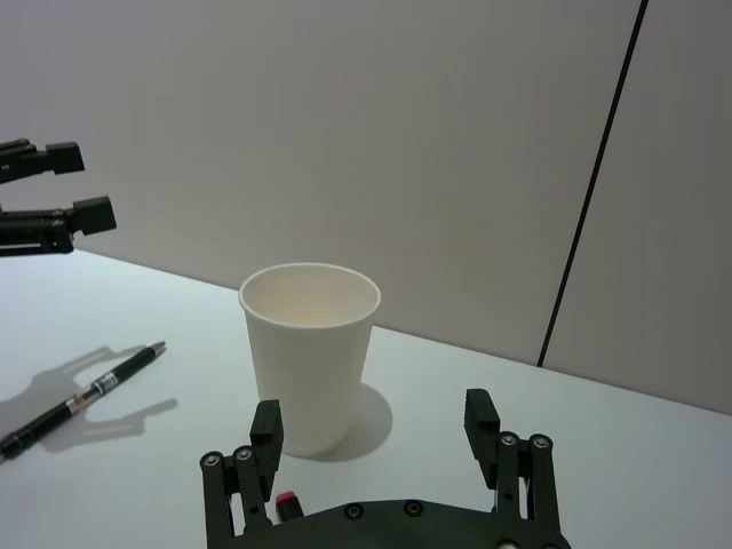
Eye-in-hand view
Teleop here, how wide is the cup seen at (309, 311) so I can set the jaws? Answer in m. 0.076 m.
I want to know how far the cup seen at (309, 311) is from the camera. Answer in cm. 33.9 cm.
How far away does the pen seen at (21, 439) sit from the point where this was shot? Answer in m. 0.303 m.
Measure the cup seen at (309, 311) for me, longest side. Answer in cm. 13.4 cm.
